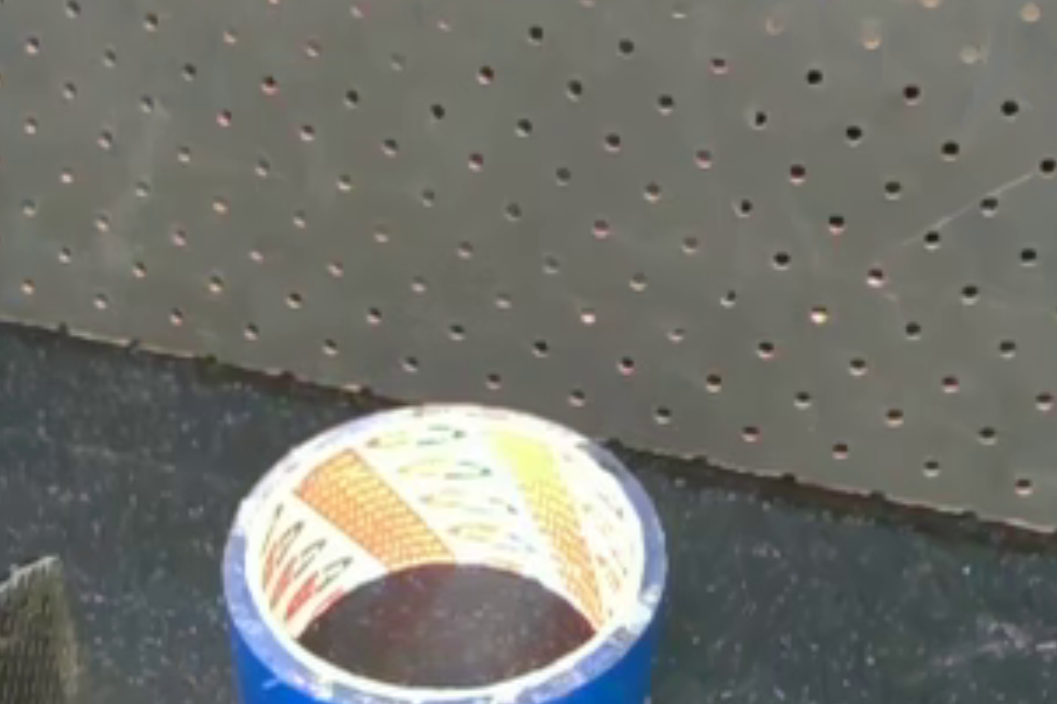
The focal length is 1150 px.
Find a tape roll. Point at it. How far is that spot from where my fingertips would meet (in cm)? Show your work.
Where the fingertips would meet: at (619, 570), depth ≈ 9.9 cm
Tape roll: at (449, 485), depth ≈ 28.0 cm
Ahead = object depth − fingertip depth = 28.0 − 9.9 = 18.1 cm
Right of the fingertips ≈ -4.1 cm
Down from the fingertips ≈ 3.4 cm
Straight-line distance = √(ahead² + right² + down²) = √(18.1² + (-4.1)² + 3.4²) = 18.9 cm
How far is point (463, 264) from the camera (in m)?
0.339
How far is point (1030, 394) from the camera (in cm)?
31.9
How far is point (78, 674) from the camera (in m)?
0.260
